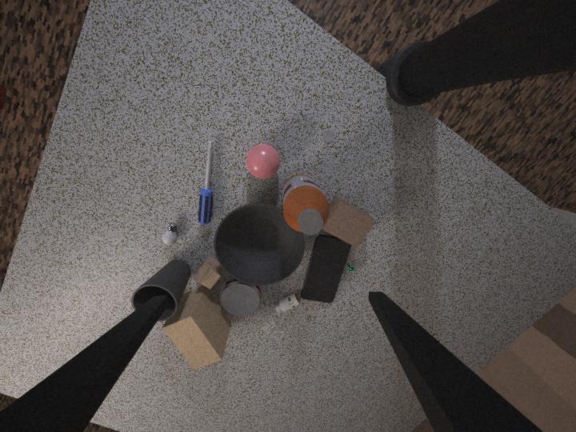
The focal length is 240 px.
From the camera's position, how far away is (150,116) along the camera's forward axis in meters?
0.404

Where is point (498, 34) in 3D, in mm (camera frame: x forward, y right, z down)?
(191, 165, -142)

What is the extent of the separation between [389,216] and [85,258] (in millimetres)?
607

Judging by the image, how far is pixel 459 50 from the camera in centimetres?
23.9

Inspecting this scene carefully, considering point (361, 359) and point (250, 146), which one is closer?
point (250, 146)

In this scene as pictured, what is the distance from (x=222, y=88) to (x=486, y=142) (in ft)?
4.829

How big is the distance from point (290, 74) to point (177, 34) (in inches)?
7.09

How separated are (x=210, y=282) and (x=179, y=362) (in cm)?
27.0

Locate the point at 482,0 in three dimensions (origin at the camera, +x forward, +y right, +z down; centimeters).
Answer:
(108.6, 86.5, -96.2)

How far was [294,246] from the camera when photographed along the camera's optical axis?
46.1cm

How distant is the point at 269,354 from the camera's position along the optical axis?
1.901 feet

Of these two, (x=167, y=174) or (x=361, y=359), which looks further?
(x=361, y=359)

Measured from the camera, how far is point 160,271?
439 mm

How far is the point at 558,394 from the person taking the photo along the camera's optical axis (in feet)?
1.600

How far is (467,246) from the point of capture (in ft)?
1.650

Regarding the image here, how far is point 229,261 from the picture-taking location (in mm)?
455

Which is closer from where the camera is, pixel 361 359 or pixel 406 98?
pixel 406 98
